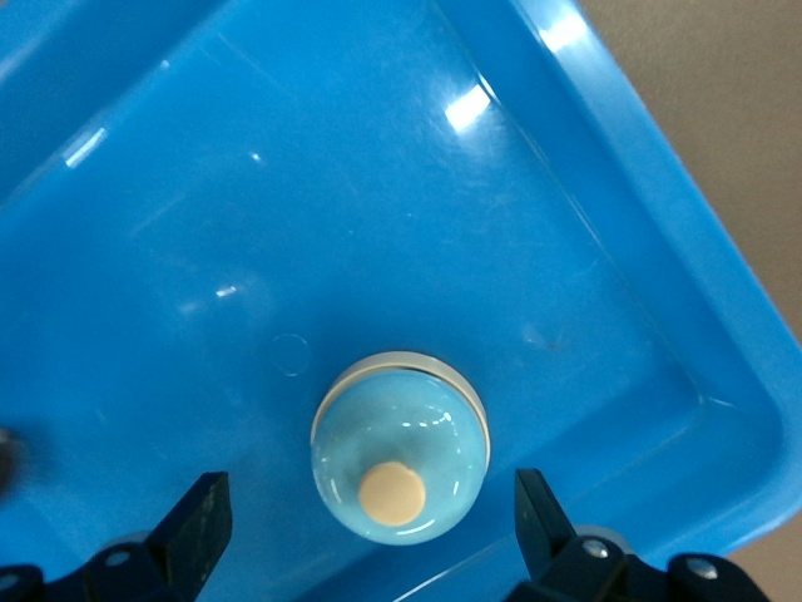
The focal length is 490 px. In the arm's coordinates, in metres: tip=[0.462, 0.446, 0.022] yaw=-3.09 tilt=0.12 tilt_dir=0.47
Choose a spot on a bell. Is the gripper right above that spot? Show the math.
Bell: pixel (399, 448)
Spot straight below the gripper: (371, 479)
Error right in the picture ~ 0.012 m
Error up in the picture ~ 0.021 m
Picture right, in the arm's axes = (cos(yaw), sin(yaw)) = (cos(-3.09), sin(-3.09)) = (-0.999, -0.052)
Picture up, in the arm's axes = (-sin(yaw), cos(yaw)) = (0.052, -0.999)
Move = error right * picture right + error up * picture up = 0.012 * (-0.999, -0.052) + 0.021 * (0.052, -0.999) = (-0.011, -0.022) m
Goal = tip + move = (0.462, 0.446) + (-0.011, -0.022) = (0.451, 0.424) m
Length of the move = sqrt((-0.011)**2 + (-0.022)**2) = 0.025 m
Lined up (within 0.02 m)? 0.025 >= 0.02, so no
